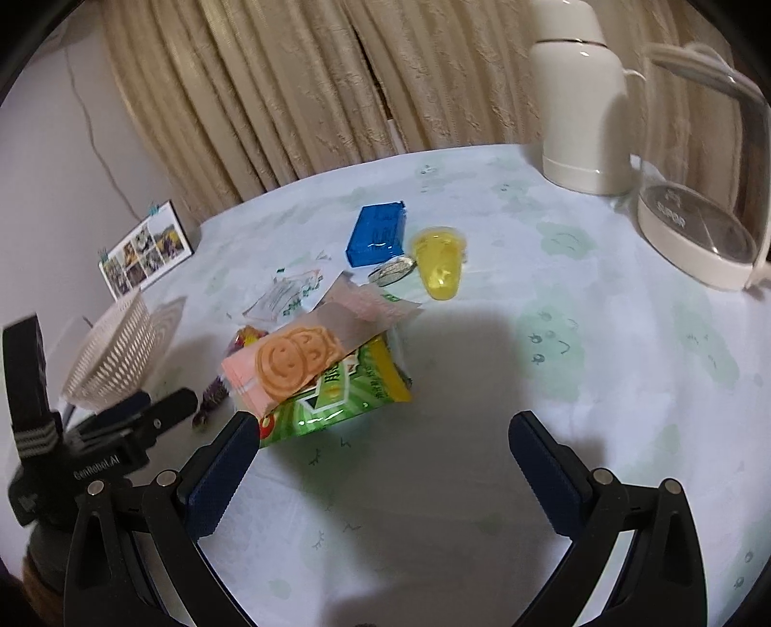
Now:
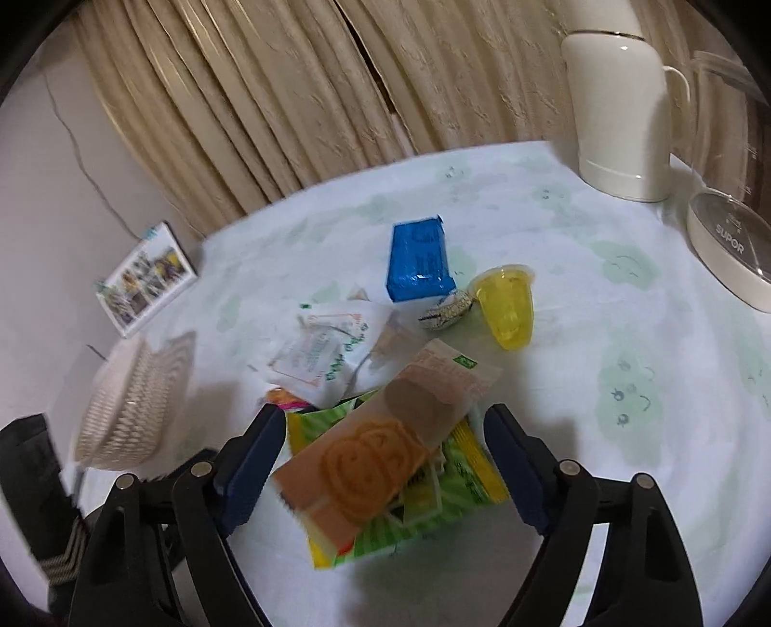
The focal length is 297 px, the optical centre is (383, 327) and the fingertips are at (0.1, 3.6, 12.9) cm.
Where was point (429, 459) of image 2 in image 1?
[342, 359]
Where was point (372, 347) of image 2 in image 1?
[324, 294]
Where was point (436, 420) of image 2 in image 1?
[353, 330]
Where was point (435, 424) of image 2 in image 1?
[352, 332]
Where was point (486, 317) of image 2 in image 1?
[420, 272]
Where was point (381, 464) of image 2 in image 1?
[302, 356]
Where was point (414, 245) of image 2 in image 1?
[374, 222]
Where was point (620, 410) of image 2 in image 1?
[536, 351]
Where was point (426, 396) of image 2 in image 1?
[348, 313]
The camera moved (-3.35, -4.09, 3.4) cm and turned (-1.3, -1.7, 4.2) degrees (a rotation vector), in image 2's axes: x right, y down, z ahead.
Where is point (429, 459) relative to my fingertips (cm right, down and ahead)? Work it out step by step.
In image 1: (342, 359)
Lens distortion: too large to triangulate
Estimated depth ≈ 11.6 cm
Right of the camera ≈ 1.9 cm
Down from the camera ≈ 5.6 cm
From the fingertips = (right, down, depth) - fingertips = (1.9, 5.6, 11.6) - (0.1, 3.6, 12.9) = (1.8, 2.0, -1.3) cm
Is that point where the fingertips would close? maybe
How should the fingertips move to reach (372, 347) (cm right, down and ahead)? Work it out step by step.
In image 1: (324, 294)
Lens distortion: small
Without the rotation = (324, 294) rotated by (1.3, 1.7, -4.2) degrees = (330, 291)
Parallax in y = 291 - 347 = -56 px
Pixels from centre = 291 - 327 = -36 px
Depth = (focal length × move down - pixels from centre × move ahead) / parallax = (297 × (-4.09) - (-36) × 3.4) / (-56) = (-1214.73 - (-122.4)) / (-56) = -1092.33 / (-56) = 19.5 cm
Right of the camera = (x - centre x) × depth / focal length = (372 - 383) × 19.5 / 297 = -0.7 cm
Down from the camera = (y - centre y) × depth / focal length = (347 - 327) × 19.5 / 297 = 1.3 cm
From the fingertips = (right, down, depth) - fingertips = (-0.7, 1.3, 19.5) - (0.1, 3.6, 12.9) = (-0.8, -2.3, 6.6) cm
Is that point where the fingertips would close? no
